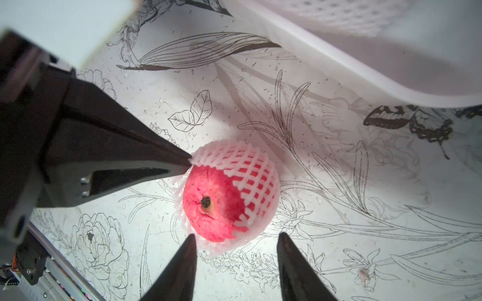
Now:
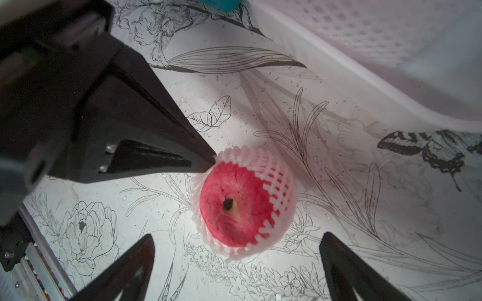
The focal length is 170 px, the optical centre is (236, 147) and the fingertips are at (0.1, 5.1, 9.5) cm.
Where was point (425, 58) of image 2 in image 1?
[408, 20]
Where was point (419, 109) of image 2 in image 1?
[397, 89]
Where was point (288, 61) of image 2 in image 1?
[263, 43]
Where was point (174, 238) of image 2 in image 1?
[176, 238]
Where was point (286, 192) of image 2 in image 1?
[262, 184]
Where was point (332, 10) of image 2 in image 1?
out of view
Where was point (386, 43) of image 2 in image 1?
[362, 13]
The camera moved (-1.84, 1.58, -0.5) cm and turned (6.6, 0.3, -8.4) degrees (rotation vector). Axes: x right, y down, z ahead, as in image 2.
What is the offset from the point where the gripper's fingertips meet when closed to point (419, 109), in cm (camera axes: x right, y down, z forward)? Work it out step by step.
Same point in image 1: (397, 89)
Lens distortion: small
With the camera's turn undone = (397, 89) rotated by (-6.6, -0.3, 8.4) degrees = (397, 133)
Parallax in y = 133 - 109 = 24 px
Pixels from centre = 133 - 147 = -14 px
Depth = (focal length · move down - pixels from centre · move ahead) / parallax = (170 · 1.58 - (-14) · (-0.5)) / 24 = (268.6 - 7) / 24 = 261.6 / 24 = 10.9 cm
Right of the camera ≈ 11.8 cm
Down from the camera ≈ -2.3 cm
Offset = (right, down, depth) - fingertips = (11.8, -2.3, 10.9) - (0.1, 5.1, 9.5) = (11.7, -7.4, 1.4) cm
Between the fingers? no
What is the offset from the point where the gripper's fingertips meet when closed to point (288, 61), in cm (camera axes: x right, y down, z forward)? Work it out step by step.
Same point in image 1: (263, 43)
Lens distortion: small
With the camera's turn undone = (263, 43) rotated by (-6.6, -0.3, 8.4) degrees = (273, 73)
Parallax in x = 273 - 288 = -15 px
Pixels from centre = 273 - 236 = 37 px
Depth = (focal length · move right - pixels from centre · move ahead) / parallax = (170 · (-1.84) - 37 · (-0.5)) / (-15) = (-312.8 - (-18.5)) / (-15) = -294.3 / (-15) = 19.6 cm
Right of the camera ≈ 6.0 cm
Down from the camera ≈ -9.2 cm
Offset = (right, down, depth) - fingertips = (6.0, -9.2, 19.6) - (0.1, 5.1, 9.5) = (5.9, -14.3, 10.1) cm
Between the fingers? no
